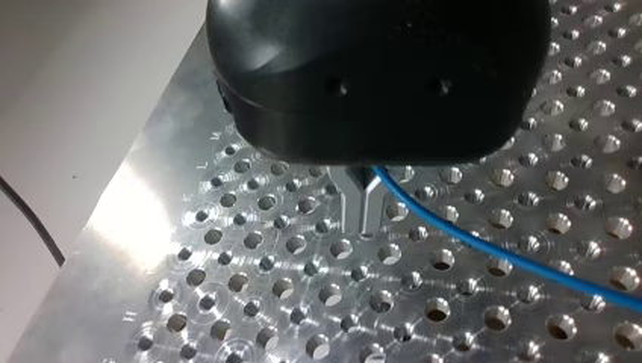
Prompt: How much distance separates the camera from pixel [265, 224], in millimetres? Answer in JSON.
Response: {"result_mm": 204}

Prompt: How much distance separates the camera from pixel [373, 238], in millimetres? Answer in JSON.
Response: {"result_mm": 188}

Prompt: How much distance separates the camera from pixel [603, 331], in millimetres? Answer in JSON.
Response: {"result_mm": 148}

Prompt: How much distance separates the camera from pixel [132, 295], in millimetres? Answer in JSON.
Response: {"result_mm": 198}

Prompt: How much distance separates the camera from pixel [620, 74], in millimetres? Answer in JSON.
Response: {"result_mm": 207}

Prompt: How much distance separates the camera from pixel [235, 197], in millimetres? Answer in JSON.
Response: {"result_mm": 217}

